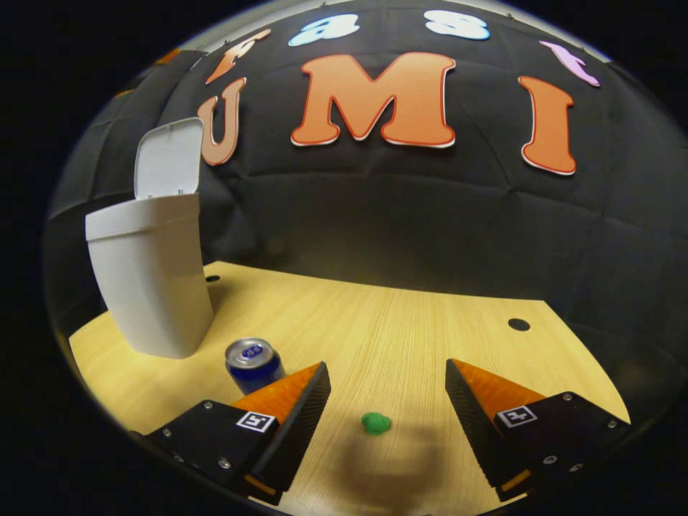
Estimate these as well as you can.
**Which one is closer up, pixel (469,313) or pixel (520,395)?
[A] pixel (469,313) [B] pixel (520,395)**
[B]

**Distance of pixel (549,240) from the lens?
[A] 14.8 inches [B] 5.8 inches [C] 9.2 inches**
[A]

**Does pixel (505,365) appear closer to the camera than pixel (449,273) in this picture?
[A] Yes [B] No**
[A]

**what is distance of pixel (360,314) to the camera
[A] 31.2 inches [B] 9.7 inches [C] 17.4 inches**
[C]

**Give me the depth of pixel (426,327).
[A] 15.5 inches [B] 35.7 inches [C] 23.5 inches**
[A]

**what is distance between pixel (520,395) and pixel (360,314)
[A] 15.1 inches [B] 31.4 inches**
[A]

